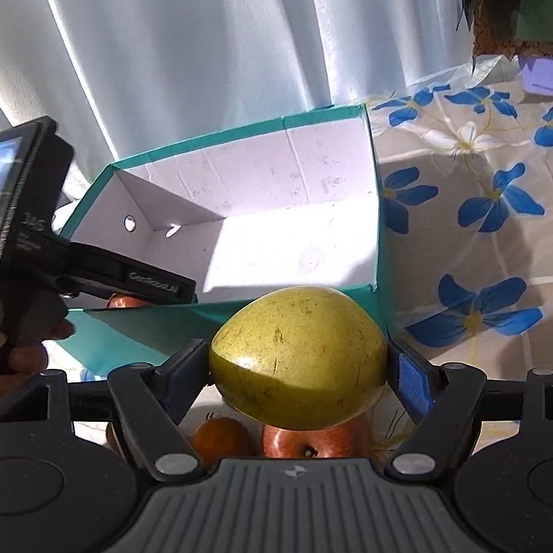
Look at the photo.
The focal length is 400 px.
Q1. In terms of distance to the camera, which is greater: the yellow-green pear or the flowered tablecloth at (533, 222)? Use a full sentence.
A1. Between the flowered tablecloth and the yellow-green pear, the one that lies farther from the camera is the flowered tablecloth.

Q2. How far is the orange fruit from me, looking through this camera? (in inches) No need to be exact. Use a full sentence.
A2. The camera sees the orange fruit at a depth of 9 inches.

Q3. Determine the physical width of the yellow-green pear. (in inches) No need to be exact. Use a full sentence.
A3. The yellow-green pear is roughly 2 inches across.

